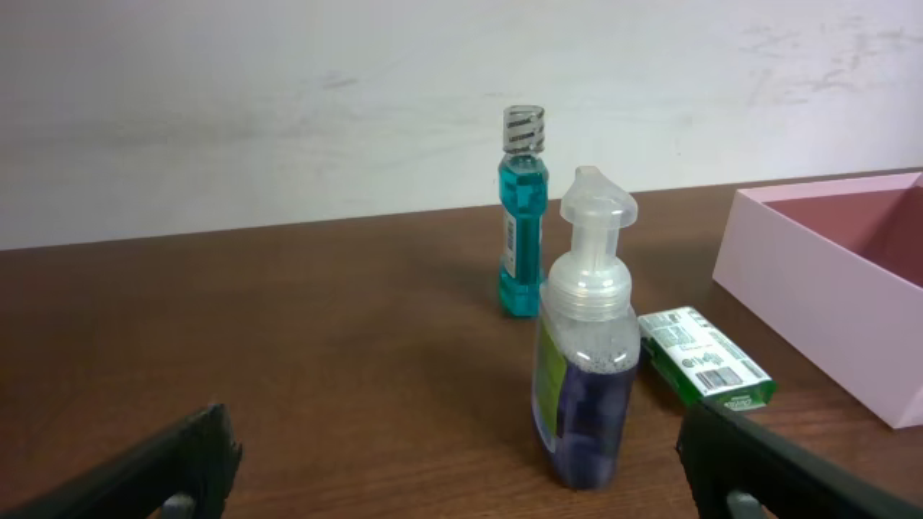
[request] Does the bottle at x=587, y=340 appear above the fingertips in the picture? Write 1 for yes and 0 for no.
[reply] 1
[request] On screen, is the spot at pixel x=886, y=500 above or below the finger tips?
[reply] below
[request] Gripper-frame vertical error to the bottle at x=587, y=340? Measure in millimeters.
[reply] 65 down
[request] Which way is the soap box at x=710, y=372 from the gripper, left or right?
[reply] right
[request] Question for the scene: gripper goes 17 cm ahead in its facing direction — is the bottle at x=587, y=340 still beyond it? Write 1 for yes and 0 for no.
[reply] 0
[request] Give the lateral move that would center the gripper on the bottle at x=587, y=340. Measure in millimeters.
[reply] 62 right
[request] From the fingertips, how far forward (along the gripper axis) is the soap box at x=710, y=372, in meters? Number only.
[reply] 0.177
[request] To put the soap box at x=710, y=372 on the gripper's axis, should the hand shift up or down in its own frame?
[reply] down
